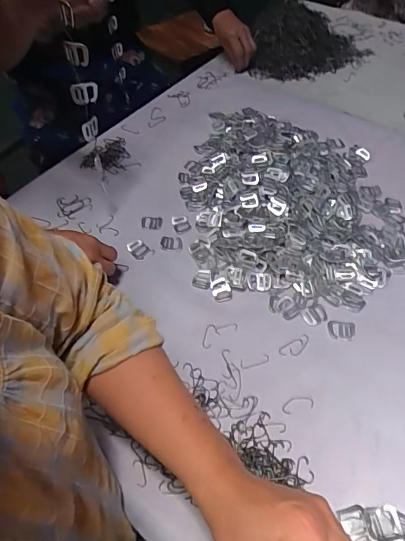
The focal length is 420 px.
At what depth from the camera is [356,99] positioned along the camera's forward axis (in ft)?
2.87

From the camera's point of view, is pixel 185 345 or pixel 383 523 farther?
pixel 185 345

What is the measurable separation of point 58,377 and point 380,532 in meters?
0.34

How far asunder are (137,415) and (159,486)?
0.14 meters

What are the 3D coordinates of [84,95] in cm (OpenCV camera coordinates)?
(-14.8, -21.9, 52.7)

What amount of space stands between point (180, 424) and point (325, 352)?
0.26m

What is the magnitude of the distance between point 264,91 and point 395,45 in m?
0.41

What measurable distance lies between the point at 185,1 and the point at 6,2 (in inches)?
34.72

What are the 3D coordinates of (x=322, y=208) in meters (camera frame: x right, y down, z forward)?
(0.185, -0.095, 0.654)

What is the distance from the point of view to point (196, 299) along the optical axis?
58.5 cm

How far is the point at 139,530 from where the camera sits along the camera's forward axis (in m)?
0.42

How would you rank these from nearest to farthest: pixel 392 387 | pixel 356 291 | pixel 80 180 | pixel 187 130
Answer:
pixel 392 387 → pixel 356 291 → pixel 80 180 → pixel 187 130

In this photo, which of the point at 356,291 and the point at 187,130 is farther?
the point at 187,130

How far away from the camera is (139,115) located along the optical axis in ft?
2.77

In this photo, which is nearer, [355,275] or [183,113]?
[355,275]

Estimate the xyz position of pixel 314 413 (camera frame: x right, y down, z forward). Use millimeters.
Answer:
(127, 162, 486)

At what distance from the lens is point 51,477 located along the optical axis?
0.879 feet

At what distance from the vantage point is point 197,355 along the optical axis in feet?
1.75

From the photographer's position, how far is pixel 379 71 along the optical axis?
0.94m

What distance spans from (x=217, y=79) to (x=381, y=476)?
802 mm

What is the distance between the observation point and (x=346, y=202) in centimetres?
67.0

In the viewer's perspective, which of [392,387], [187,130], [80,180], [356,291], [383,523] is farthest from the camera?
[187,130]

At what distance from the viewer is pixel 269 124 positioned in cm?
77.2
